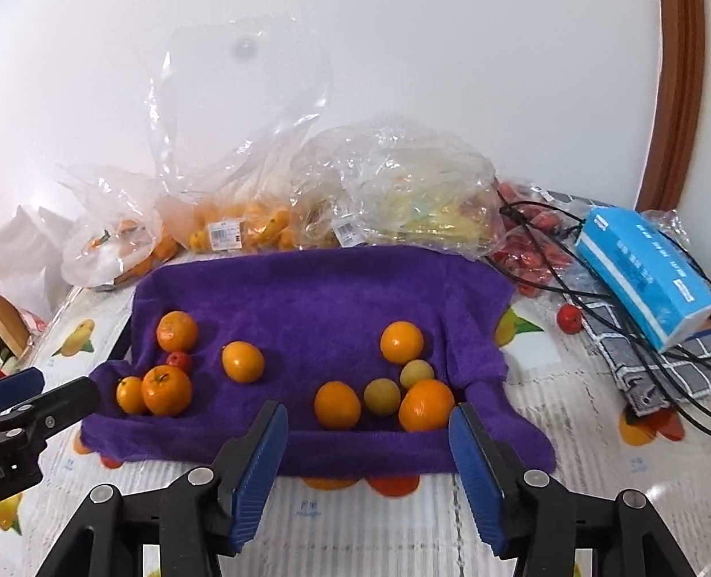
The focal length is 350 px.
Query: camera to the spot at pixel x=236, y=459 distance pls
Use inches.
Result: About 3.0 inches.
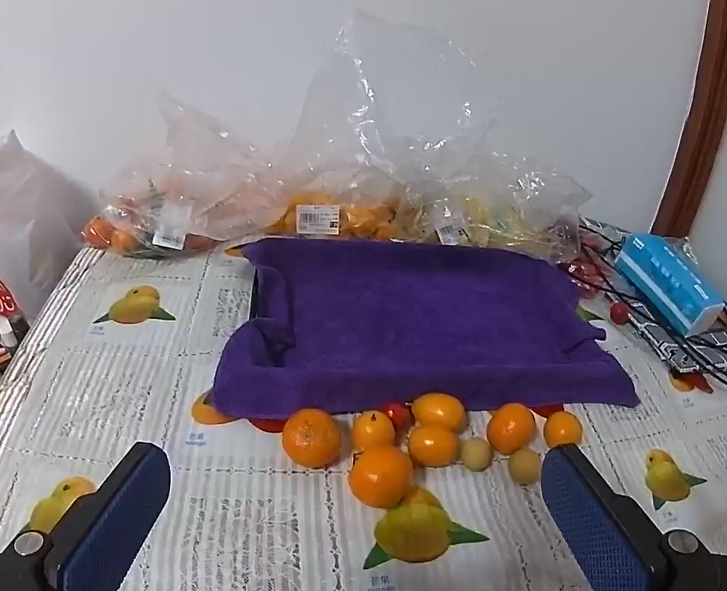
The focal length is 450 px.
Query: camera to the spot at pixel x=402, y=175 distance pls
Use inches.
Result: About 15.4 inches.
